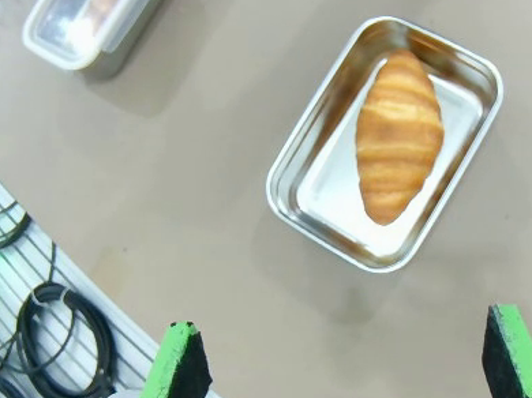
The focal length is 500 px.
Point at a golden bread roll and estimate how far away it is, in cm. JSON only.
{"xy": [400, 132], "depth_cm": 37.2}
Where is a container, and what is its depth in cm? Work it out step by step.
Position in the image: (313, 186)
Endpoints: (312, 97), (456, 184)
Size in the image = sqrt((456 - 312)^2 + (184 - 97)^2) = 168 px
Real size: about 13.9 cm
Depth = focal length * real size / size in the image = 500 * 13.9 / 168 = 41.4 cm
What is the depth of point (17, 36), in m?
0.529
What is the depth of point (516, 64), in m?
0.408
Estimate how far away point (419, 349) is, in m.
0.401
